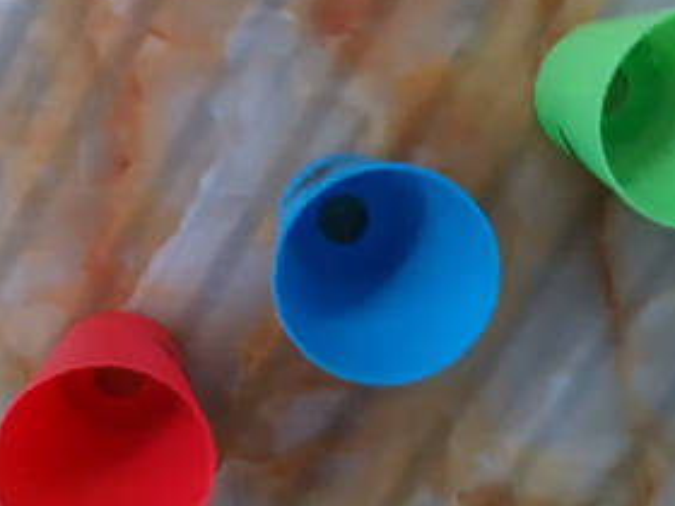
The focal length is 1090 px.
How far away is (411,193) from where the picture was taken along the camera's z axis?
42.3cm

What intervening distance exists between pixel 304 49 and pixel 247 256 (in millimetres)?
87

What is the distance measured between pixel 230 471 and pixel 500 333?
12.8 cm

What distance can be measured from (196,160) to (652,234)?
192 mm

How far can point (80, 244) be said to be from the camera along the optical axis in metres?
0.432

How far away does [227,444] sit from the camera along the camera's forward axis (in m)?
0.461

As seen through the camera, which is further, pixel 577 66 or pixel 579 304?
pixel 579 304

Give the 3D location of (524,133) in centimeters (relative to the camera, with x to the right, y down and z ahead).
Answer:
(7.5, -4.8, 44.9)

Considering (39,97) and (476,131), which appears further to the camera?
(476,131)

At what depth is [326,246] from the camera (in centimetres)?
44.7

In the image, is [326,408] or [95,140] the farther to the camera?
[326,408]

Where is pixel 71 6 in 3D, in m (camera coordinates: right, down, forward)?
(-0.102, -0.095, 0.410)

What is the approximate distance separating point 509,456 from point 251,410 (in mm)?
114

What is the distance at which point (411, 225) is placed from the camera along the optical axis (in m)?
0.435

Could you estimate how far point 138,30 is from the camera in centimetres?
41.6

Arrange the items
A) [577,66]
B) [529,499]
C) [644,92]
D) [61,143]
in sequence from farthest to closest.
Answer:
[529,499]
[644,92]
[61,143]
[577,66]

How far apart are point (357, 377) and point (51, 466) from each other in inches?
5.01

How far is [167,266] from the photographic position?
439mm

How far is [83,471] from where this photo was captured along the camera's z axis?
415 mm

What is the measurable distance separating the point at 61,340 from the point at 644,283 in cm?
24.3

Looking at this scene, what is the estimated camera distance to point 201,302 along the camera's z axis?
445 millimetres

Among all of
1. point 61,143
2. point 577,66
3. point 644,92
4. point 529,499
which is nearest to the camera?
point 577,66

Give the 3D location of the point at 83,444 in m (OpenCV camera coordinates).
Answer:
(-0.102, 0.077, 0.430)
